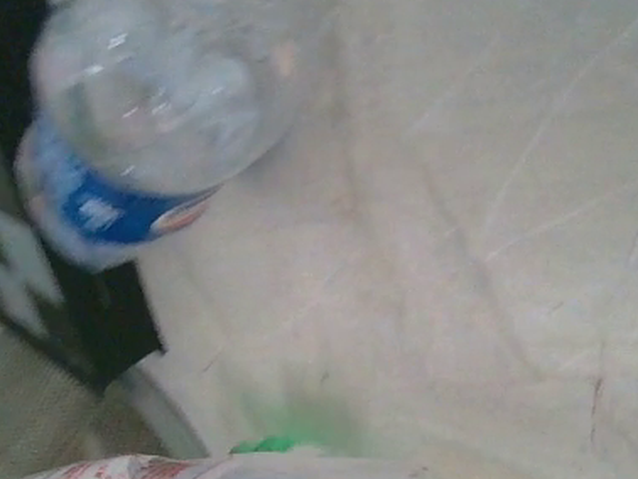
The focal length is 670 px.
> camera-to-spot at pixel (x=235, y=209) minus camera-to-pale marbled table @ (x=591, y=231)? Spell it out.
eighty-nine millimetres
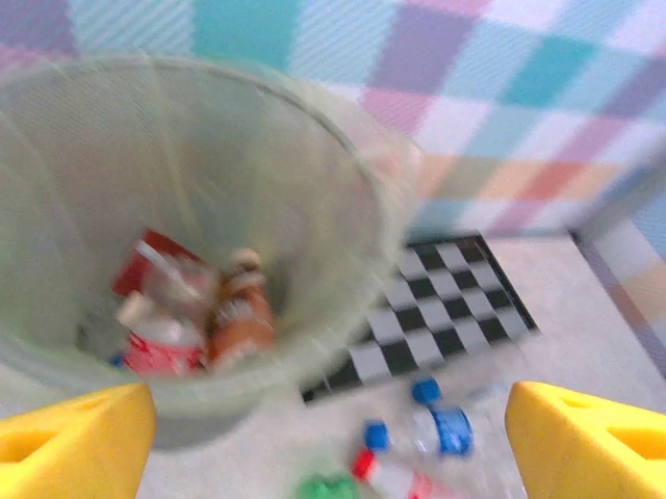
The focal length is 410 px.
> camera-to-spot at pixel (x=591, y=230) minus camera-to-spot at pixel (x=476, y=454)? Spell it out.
three hundred eighteen millimetres
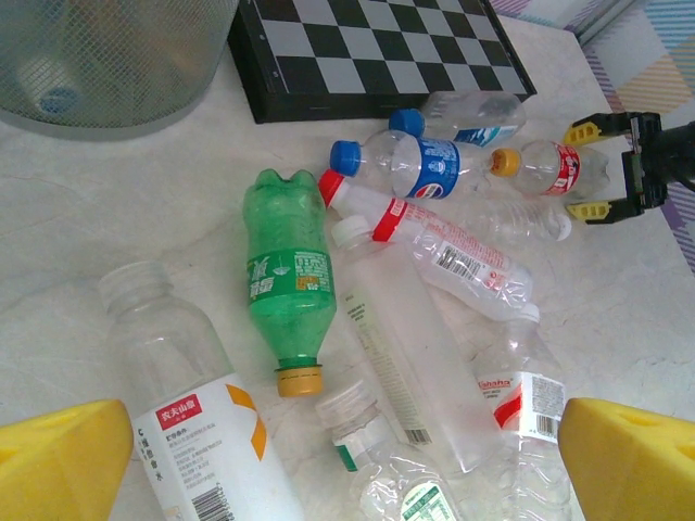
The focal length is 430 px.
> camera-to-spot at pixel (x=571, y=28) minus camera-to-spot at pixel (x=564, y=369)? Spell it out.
three hundred sixteen millimetres
